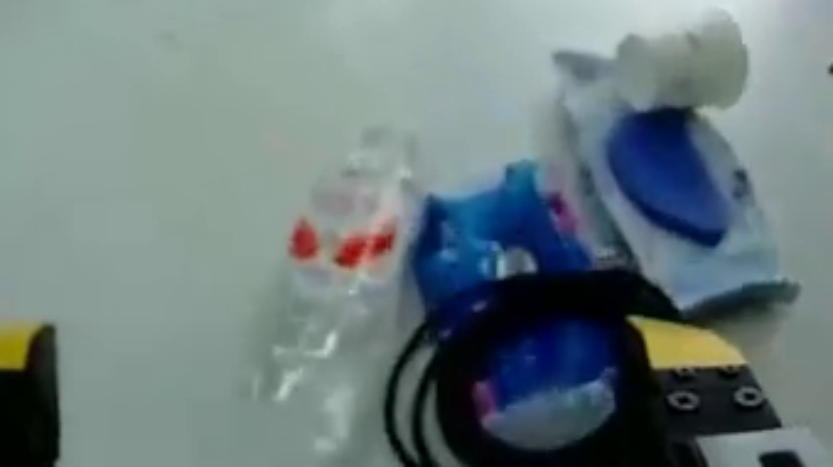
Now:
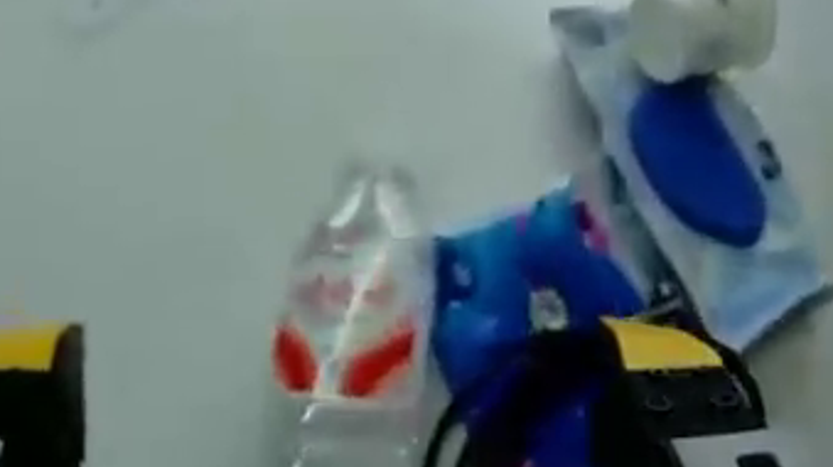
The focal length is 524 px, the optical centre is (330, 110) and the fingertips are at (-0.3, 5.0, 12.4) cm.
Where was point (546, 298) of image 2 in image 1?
[516, 253]
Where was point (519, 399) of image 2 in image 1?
[484, 329]
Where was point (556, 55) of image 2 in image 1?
[557, 89]
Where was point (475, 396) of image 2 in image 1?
[446, 320]
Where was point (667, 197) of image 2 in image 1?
[633, 197]
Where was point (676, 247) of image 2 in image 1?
[635, 230]
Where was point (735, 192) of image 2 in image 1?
[702, 202]
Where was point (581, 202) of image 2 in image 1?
[556, 192]
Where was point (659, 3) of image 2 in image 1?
[638, 45]
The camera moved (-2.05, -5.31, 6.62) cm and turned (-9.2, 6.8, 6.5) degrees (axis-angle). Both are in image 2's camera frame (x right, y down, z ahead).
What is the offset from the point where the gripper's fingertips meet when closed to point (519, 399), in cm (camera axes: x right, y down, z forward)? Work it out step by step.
Match in image 1: (484, 329)
Lens distortion: too large to triangulate
Depth by eye: about 15.8 cm
Right of the camera: about 6.8 cm
Down from the camera: about 10.4 cm
Offset = (right, down, depth) - fingertips = (6.8, 10.4, 15.8) - (-0.3, 5.0, 12.4) = (7.1, 5.4, 3.4) cm
If I closed now, would that point be between the fingertips? no
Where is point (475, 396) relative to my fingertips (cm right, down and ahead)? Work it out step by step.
Match in image 1: (446, 320)
Lens distortion: too large to triangulate
Depth by eye: about 16.7 cm
Right of the camera: about 5.3 cm
Down from the camera: about 10.6 cm
Offset = (right, down, depth) - fingertips = (5.3, 10.6, 16.7) - (-0.3, 5.0, 12.4) = (5.6, 5.6, 4.3) cm
If I closed now, would that point be between the fingertips? no
